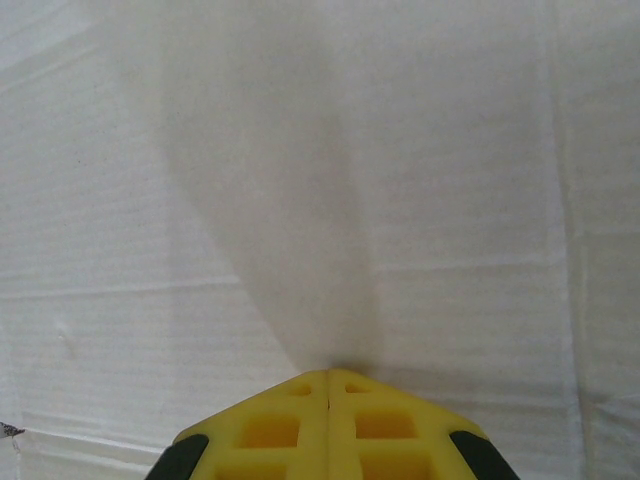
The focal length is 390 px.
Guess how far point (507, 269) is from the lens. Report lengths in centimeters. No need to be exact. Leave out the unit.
8
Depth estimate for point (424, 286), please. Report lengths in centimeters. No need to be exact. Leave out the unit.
8
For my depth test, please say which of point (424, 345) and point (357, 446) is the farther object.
point (424, 345)
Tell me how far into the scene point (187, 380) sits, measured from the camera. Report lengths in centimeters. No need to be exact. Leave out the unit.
12
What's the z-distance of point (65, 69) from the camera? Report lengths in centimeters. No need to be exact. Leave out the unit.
12
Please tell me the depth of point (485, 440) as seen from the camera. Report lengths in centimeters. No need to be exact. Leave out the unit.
6
